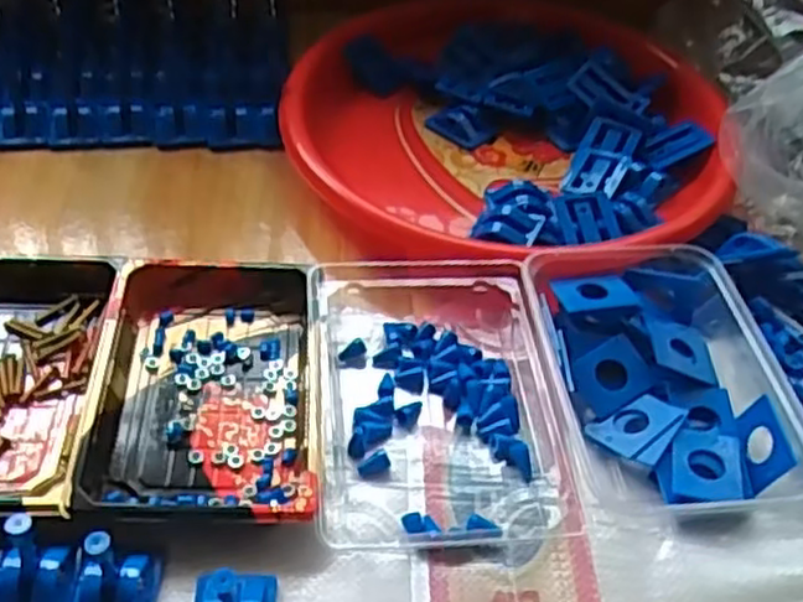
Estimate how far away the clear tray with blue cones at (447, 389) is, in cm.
44.5
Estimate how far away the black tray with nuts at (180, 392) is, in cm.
43.8
